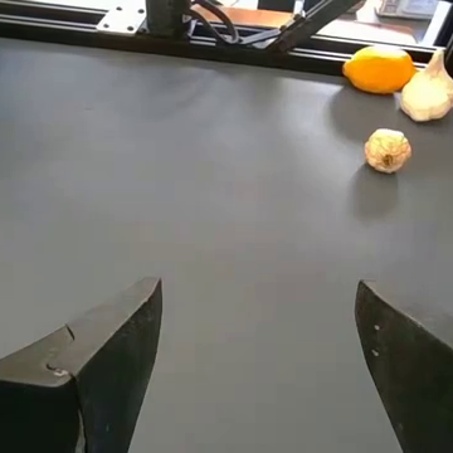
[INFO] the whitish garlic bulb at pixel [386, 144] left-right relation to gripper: right
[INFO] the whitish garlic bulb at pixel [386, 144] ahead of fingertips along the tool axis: 27.2cm
